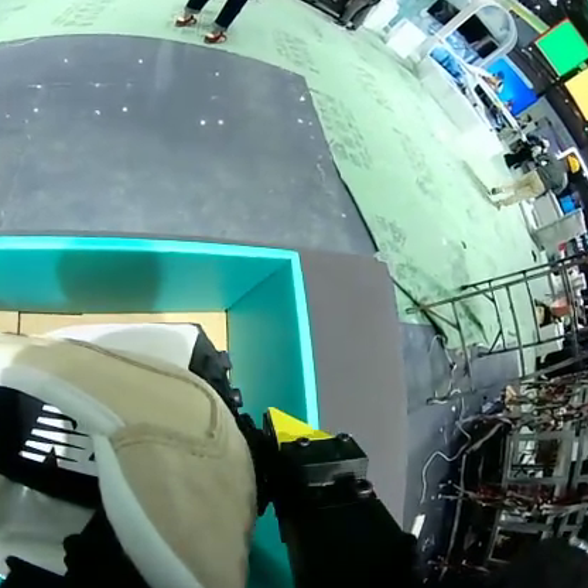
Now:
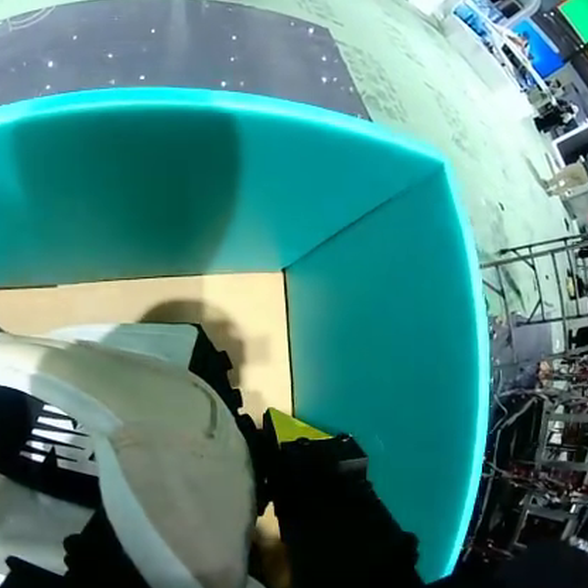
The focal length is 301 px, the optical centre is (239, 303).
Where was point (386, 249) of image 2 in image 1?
[268, 303]
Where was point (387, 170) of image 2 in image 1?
[261, 267]
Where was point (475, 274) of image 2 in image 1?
[301, 316]
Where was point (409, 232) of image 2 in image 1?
[276, 295]
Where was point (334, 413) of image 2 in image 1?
[250, 398]
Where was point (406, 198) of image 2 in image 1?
[276, 278]
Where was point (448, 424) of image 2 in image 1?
[293, 390]
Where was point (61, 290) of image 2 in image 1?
[83, 318]
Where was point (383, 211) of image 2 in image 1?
[268, 283]
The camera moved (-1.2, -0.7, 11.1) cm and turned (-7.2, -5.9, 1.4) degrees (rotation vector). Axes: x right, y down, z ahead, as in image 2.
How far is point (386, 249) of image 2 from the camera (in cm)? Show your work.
Match in image 1: (268, 303)
Lens distortion: too large to triangulate
Estimated depth: about 10.2 cm
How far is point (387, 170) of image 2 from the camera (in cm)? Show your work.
Match in image 1: (261, 267)
Lens distortion: too large to triangulate
Estimated depth: about 7.7 cm
